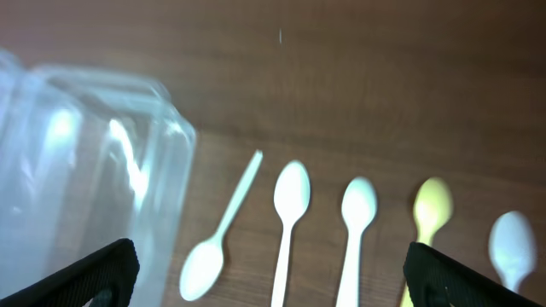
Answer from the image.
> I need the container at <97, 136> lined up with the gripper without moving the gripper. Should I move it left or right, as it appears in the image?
Right.
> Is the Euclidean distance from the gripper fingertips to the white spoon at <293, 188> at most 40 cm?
Yes.
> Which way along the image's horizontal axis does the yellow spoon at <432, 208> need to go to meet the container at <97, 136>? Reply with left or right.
Left.
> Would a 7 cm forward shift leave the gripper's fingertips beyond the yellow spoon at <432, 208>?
No.
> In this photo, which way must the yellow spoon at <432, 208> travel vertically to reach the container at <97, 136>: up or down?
Up.
